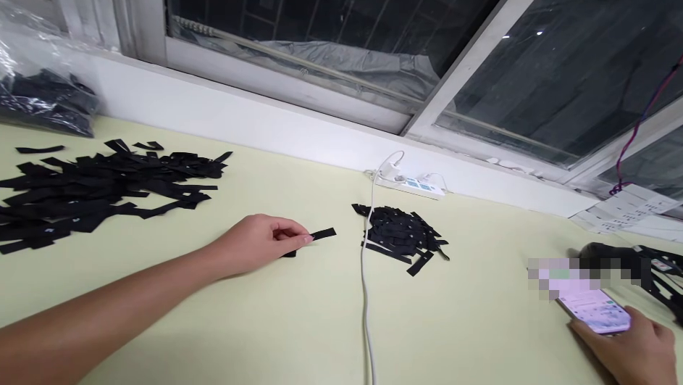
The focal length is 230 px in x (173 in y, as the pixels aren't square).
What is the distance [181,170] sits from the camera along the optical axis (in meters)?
0.407

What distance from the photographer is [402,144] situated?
0.669 metres

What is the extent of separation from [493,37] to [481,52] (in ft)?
0.119

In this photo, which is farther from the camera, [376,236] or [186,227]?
[376,236]

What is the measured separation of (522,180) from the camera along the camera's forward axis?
2.849 feet

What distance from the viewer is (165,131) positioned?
0.528 meters

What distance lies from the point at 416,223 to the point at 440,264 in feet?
0.361

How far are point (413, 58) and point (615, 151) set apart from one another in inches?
33.27

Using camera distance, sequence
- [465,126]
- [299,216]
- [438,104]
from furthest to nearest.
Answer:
[465,126] → [438,104] → [299,216]

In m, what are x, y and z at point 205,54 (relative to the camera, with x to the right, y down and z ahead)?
(-0.310, -0.416, 0.532)

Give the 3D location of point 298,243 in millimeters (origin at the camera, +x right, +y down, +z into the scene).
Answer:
(-56, 89, 301)

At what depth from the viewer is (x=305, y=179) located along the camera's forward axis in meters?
0.533

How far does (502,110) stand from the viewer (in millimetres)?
1403

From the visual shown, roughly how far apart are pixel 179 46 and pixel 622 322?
1106mm

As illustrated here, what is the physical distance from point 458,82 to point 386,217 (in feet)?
1.578

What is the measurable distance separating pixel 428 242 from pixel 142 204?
491 mm

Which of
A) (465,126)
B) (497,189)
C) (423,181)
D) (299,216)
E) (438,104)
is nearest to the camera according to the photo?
(299,216)

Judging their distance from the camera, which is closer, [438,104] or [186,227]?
[186,227]

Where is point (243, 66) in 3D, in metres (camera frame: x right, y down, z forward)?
(-0.233, -0.400, 0.555)

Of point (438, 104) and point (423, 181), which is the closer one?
point (438, 104)

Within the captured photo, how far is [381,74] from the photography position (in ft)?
2.504

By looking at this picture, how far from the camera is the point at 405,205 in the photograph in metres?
0.583

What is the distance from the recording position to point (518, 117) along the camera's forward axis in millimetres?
1330
